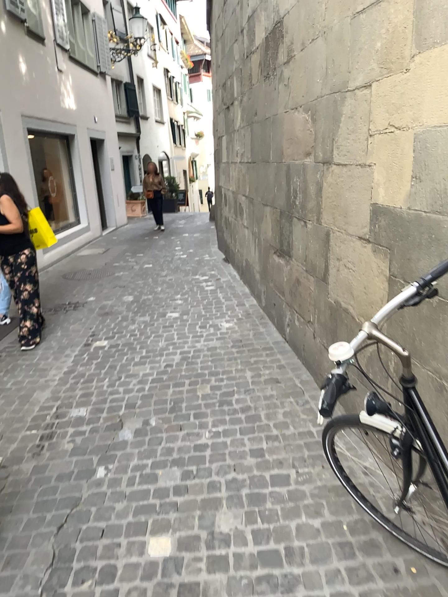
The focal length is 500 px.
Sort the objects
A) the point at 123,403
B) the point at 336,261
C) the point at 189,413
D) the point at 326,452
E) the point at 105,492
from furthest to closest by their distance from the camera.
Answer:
the point at 123,403 → the point at 189,413 → the point at 336,261 → the point at 105,492 → the point at 326,452

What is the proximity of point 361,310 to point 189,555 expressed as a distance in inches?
52.3

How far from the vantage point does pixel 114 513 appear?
2.22 metres

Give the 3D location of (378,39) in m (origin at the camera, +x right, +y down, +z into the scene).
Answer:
(0.65, -1.06, 2.10)

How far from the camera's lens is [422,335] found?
186cm

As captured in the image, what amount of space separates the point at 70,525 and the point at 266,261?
2.82m

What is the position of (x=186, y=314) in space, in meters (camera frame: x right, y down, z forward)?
(-0.35, 0.22, 4.86)

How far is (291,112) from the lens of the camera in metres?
3.31

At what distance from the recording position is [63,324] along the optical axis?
4.90 metres

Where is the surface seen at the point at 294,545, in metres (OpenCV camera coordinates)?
(0.27, 0.98, 1.93)

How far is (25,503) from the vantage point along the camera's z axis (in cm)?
236

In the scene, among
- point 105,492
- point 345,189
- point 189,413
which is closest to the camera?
point 105,492

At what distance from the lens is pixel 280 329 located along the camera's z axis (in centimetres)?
414

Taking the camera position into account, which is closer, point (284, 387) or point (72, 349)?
point (284, 387)

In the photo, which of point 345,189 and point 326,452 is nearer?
point 326,452

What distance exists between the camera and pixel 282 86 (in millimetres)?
3521

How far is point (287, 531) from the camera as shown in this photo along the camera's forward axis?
6.59 ft

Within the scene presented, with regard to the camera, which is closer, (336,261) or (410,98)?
(410,98)

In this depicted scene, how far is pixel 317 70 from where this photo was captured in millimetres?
2807

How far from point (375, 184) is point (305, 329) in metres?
1.35

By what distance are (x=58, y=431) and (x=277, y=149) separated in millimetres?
2493

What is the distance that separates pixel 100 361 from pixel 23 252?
1215mm

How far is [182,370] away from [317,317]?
1.09 metres
